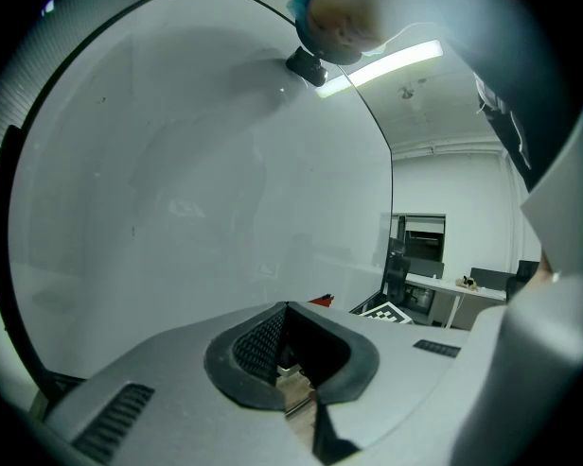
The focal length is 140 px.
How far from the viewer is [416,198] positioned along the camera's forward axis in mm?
2030

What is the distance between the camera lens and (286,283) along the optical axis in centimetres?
22.2

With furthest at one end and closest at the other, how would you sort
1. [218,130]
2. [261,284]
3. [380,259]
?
[380,259] → [261,284] → [218,130]

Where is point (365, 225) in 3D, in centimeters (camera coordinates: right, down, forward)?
(23.1, -2.3, 41.6)

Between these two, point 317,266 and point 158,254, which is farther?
point 317,266

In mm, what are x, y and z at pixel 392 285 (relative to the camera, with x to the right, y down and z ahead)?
(1157, 613, 1401)

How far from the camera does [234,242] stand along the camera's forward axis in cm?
16.2

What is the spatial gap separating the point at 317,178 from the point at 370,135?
16.31 inches

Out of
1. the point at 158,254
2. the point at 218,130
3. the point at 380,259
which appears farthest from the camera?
the point at 380,259

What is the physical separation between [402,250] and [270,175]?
5.547 ft

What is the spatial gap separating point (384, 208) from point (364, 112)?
0.400 metres

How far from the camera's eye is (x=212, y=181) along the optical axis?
0.451 ft

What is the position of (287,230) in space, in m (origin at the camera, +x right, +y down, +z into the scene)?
(-0.006, -0.004, 0.214)

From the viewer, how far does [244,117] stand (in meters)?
0.149

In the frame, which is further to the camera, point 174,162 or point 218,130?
point 218,130

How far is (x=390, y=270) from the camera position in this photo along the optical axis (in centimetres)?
138.7

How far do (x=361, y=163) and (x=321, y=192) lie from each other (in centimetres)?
23.2

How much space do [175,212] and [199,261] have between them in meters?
0.057

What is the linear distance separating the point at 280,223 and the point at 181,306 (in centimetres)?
16.3

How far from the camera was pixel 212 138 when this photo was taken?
130mm

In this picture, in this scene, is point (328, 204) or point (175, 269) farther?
point (328, 204)

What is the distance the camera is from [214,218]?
144 millimetres

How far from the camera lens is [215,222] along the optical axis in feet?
0.475
